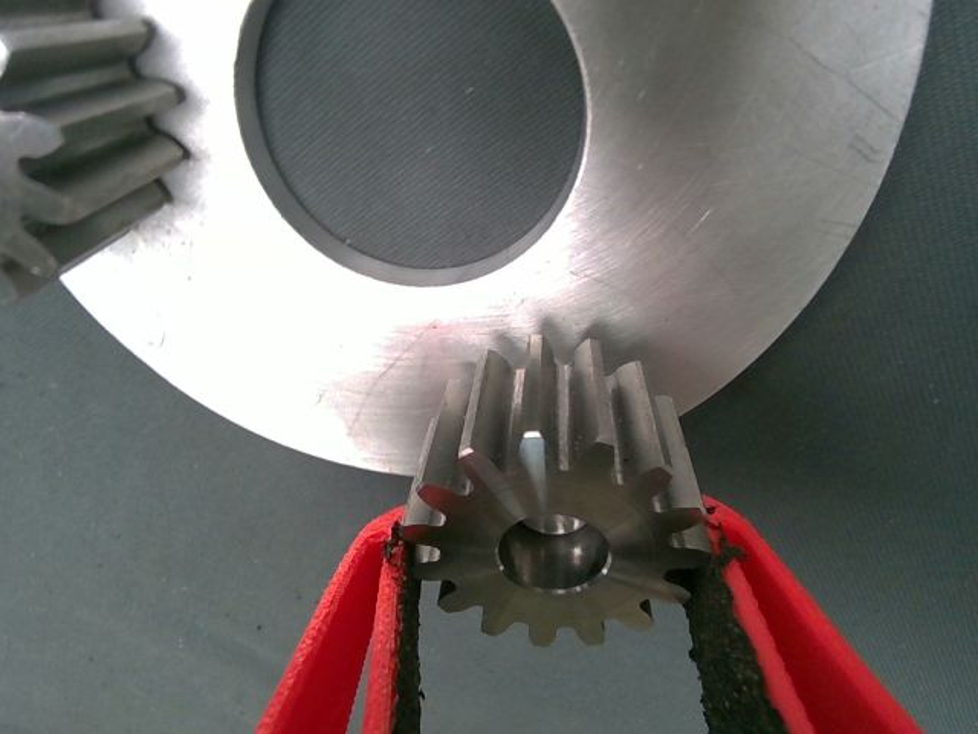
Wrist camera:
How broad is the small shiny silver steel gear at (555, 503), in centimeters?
The small shiny silver steel gear at (555, 503): about 4.1 cm.
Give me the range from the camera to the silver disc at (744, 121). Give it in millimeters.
The depth is 82 mm.
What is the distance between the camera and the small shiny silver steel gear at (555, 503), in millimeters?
It's roughly 76 mm from the lens.
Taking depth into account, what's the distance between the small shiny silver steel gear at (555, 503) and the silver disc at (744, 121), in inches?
It's about 2.3 in.
